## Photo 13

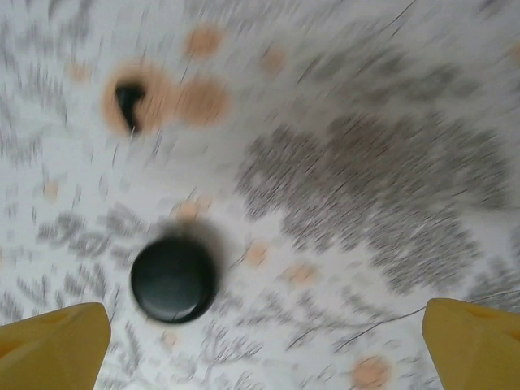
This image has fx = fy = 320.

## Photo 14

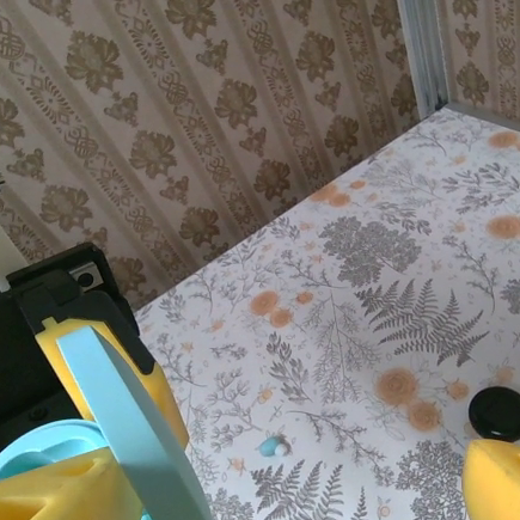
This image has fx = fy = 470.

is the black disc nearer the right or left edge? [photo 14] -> Right
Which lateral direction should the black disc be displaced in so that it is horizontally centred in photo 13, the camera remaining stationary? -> Right
